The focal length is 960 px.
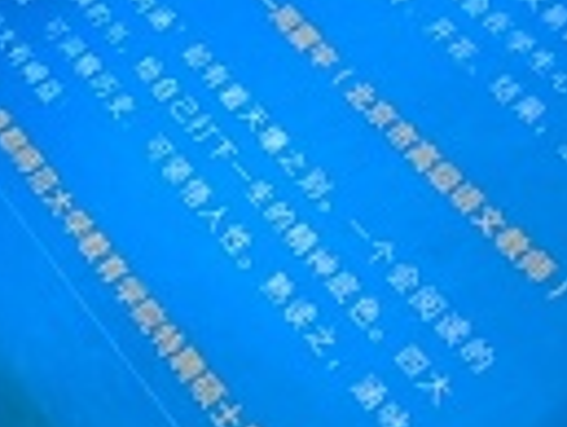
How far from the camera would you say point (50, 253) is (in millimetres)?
94

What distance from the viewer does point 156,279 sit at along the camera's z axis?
93mm

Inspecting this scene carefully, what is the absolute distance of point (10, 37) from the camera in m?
0.112

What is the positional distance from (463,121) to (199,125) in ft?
0.089

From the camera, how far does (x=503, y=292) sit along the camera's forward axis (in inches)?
3.59

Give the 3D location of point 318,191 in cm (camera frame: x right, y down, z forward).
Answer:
(0.3, -0.2, 9.7)

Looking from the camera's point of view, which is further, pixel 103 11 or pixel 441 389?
pixel 103 11

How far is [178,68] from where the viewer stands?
10.5cm

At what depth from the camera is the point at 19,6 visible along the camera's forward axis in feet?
0.387

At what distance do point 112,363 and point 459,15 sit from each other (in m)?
0.053

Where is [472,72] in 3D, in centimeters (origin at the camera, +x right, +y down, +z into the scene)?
(1.9, -1.4, 10.4)

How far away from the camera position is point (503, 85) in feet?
0.336

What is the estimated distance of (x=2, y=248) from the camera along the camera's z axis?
0.094 metres

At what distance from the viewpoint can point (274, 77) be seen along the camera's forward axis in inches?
4.10

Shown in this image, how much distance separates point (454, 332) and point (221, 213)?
26 millimetres

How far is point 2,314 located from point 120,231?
1.4cm

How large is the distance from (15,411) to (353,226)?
0.122 feet

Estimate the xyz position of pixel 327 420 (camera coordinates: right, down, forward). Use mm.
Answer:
(4, 19, 86)

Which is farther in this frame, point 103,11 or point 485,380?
point 103,11
